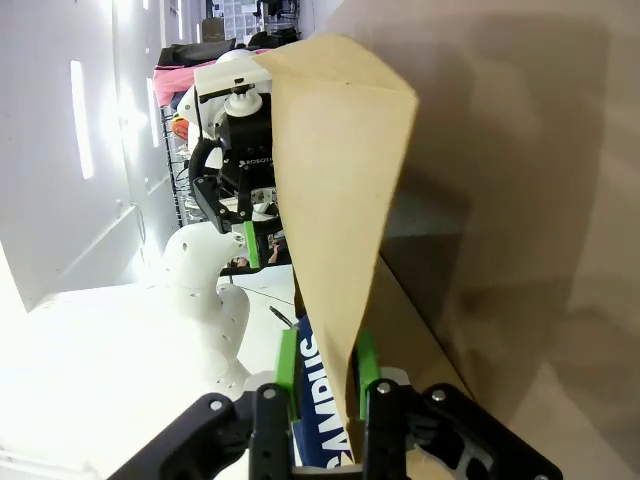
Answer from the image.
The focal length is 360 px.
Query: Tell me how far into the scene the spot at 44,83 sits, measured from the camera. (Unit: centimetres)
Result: 191.7 centimetres
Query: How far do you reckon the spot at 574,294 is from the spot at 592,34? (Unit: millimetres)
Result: 96 millimetres
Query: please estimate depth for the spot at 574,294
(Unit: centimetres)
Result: 11.5 centimetres
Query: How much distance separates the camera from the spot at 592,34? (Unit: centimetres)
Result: 8.0 centimetres
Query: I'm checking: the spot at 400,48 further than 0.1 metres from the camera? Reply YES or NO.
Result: YES
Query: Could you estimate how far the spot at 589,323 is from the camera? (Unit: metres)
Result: 0.108 metres
